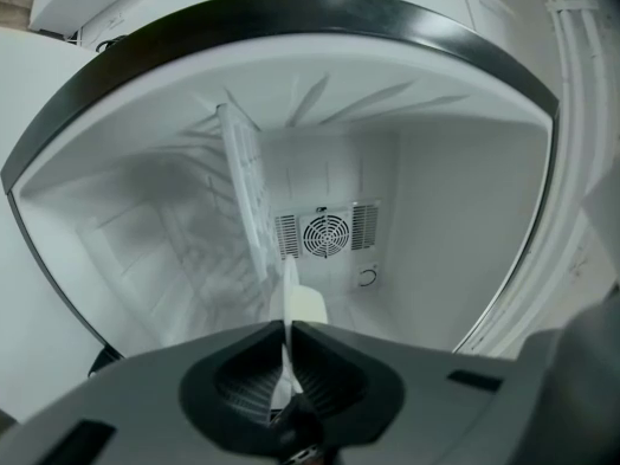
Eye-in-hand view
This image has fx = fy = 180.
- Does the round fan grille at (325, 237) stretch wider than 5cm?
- Yes.
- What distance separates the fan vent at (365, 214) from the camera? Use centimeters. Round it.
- Maybe 29cm.
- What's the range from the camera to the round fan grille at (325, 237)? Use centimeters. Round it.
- Its depth is about 30cm.
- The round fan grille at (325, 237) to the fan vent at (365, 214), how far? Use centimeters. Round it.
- 8cm or so.
